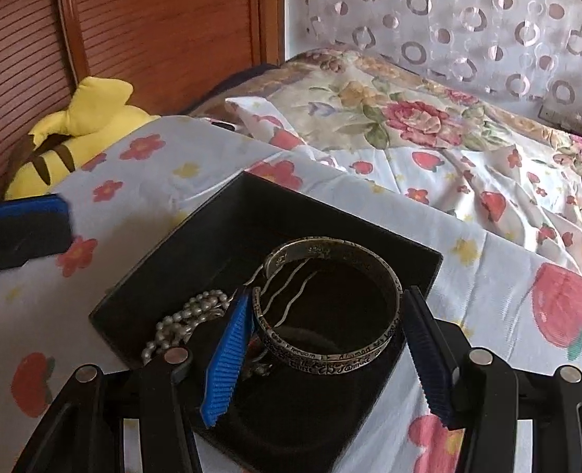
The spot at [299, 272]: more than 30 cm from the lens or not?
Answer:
no
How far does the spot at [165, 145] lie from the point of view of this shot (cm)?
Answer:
33.3
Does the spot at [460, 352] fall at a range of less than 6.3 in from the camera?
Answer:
yes
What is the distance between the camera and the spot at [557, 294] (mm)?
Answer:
177
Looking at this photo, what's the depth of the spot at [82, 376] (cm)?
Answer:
6.6
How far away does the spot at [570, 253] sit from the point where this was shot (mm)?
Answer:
472
